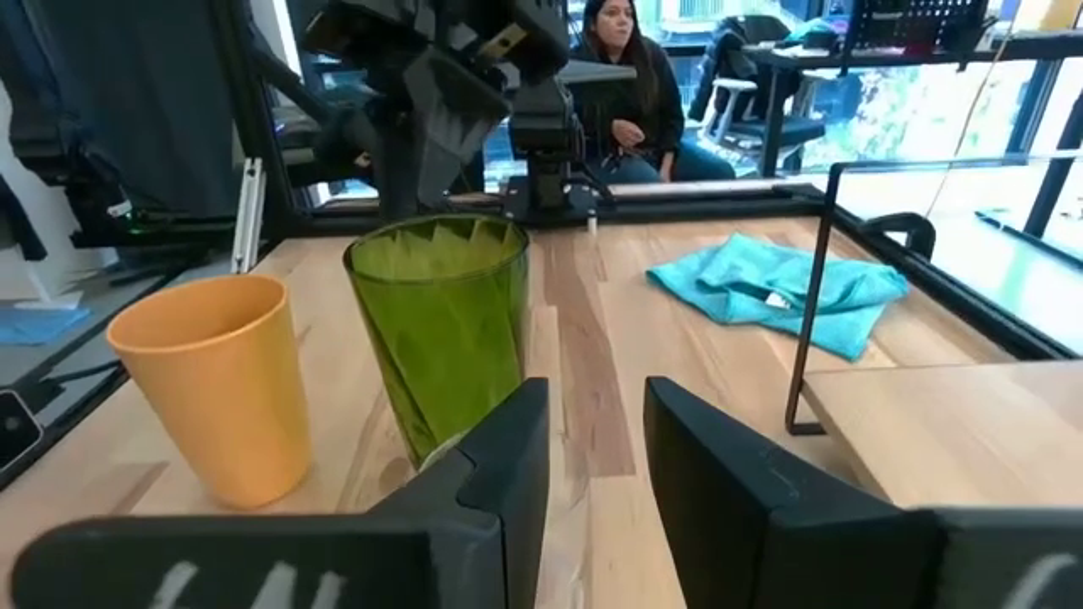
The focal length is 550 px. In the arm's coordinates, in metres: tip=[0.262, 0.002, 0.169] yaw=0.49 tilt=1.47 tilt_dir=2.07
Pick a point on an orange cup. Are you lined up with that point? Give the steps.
Orange cup: at (220, 354)
Spot straight below the gripper: below the image
Gap right in the image ≈ -0.174 m
Gap up in the image ≈ 0.138 m
Image right, in the arm's axes = (cos(yaw), sin(yaw)) = (cos(0.49), sin(0.49)) = (0.882, 0.471)
Image up, in the arm's axes = (-sin(yaw), cos(yaw)) = (-0.471, 0.882)
Move = gap right × image right + gap up × image up = -0.174 × (0.882, 0.471) + 0.138 × (-0.471, 0.882) = (-0.218, 0.040) m
Target = tip + move = (0.262, 0.002) + (-0.218, 0.040) = (0.044, 0.042) m
Length of the move = √((-0.218)² + 0.040²) = 0.222 m
Lined up (within 0.02 m)? 0.222 ≥ 0.02, so no
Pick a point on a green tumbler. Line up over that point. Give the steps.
Green tumbler: at (461, 381)
Spot straight below the gripper: below the image
Gap right in the image ≈ -0.056 m
Gap up in the image ≈ 0.131 m
Image right, in the arm's axes = (cos(yaw), sin(yaw)) = (cos(0.49), sin(0.49)) = (0.882, 0.471)
Image up, in the arm's axes = (-sin(yaw), cos(yaw)) = (-0.471, 0.882)
Move = gap right × image right + gap up × image up = -0.056 × (0.882, 0.471) + 0.131 × (-0.471, 0.882) = (-0.111, 0.089) m
Target = tip + move = (0.262, 0.002) + (-0.111, 0.089) = (0.151, 0.091) m
Length of the move = √((-0.111)² + 0.089²) = 0.142 m
Lined up already (within 0.02 m)? 0.142 ≥ 0.02, so no
